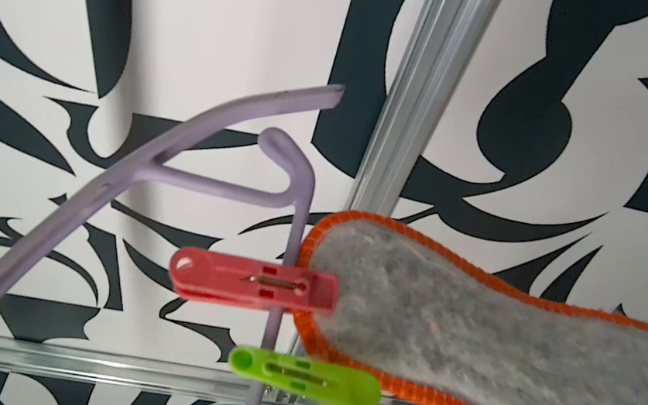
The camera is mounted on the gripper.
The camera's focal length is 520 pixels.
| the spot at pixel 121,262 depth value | 0.556 m |
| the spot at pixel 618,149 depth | 0.410 m |
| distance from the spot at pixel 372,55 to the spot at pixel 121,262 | 0.358 m |
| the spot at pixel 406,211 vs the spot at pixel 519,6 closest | the spot at pixel 519,6 |
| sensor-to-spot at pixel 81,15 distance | 0.338 m |
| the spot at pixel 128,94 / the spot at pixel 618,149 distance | 0.379 m |
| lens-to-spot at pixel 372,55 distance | 0.348 m |
